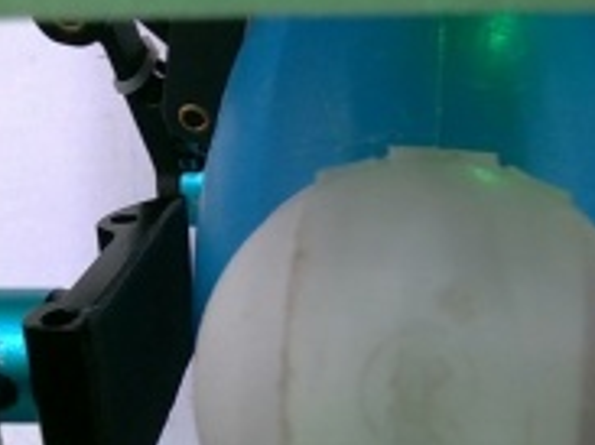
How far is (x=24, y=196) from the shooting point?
352 mm

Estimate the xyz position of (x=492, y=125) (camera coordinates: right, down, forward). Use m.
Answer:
(0.019, -0.010, 0.069)

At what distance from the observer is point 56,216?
0.350 meters

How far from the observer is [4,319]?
8.2 centimetres

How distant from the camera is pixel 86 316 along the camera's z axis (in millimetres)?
75

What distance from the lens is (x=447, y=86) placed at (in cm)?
7.0

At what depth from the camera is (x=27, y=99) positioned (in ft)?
1.154

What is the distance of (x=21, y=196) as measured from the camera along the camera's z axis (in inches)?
13.88

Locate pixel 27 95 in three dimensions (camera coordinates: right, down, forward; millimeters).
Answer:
(-130, -61, 352)

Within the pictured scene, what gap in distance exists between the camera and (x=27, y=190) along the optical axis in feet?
1.155

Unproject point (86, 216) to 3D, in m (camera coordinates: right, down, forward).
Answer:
(-0.101, -0.003, 0.348)

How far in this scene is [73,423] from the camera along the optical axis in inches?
2.99

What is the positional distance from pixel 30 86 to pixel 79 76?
0.98 inches
